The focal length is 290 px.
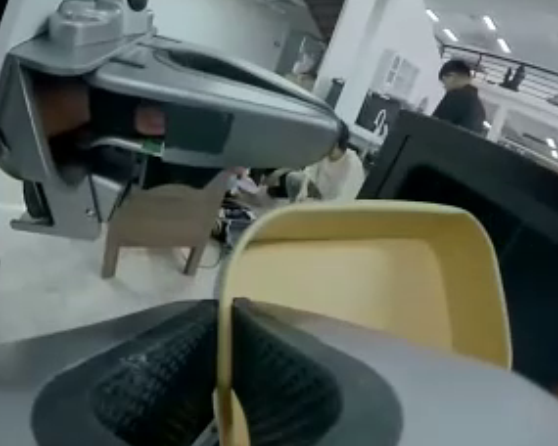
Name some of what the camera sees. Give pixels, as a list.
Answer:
- container (376, 278)

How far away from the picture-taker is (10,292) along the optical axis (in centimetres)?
93.7

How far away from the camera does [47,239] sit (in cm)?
125.0

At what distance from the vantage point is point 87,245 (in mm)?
1363

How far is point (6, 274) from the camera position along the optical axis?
97.6 cm

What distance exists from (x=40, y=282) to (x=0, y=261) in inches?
8.70

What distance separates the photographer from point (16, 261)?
105.5 cm

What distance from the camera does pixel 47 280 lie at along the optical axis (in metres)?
1.088

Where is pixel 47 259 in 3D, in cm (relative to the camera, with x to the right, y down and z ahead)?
(-106.2, 22.4, 116.7)

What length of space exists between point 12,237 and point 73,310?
532 millimetres

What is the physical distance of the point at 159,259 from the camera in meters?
1.559

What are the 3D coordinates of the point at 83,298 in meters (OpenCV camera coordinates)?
(-0.813, 0.362, 1.124)

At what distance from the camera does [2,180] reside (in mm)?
1364
